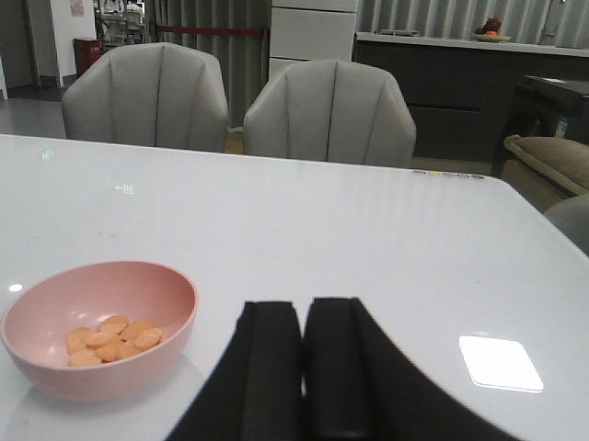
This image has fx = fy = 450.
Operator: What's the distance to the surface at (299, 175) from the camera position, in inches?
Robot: Close to 32.6 inches.
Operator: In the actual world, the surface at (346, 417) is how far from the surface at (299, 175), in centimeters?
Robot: Roughly 75.6 centimeters.
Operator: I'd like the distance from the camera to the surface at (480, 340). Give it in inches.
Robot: Around 16.7 inches.
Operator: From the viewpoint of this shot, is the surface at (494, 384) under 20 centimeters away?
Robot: No
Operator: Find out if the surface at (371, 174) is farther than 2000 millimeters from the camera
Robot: No
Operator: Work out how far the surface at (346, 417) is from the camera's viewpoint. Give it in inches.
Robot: Maybe 3.1 inches.
